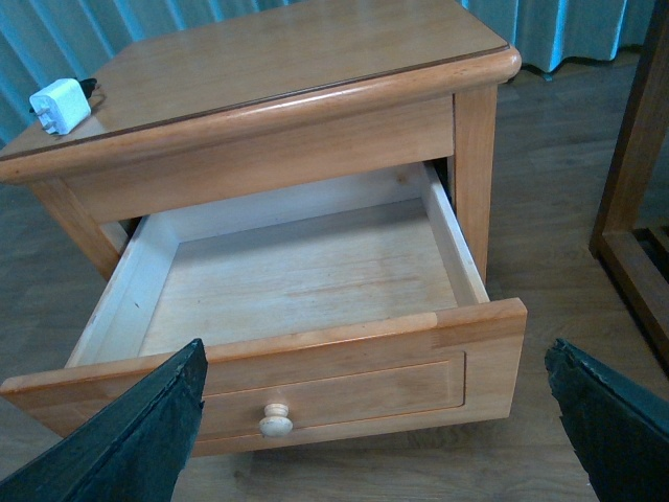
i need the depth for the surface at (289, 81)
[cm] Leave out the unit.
38.6
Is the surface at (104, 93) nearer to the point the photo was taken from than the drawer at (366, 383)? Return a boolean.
False
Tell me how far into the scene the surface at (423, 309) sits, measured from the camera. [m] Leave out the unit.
0.405
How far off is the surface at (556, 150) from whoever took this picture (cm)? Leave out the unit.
106.2
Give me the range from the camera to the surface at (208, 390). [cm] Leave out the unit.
30.1
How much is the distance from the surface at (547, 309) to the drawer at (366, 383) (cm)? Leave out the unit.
55.3
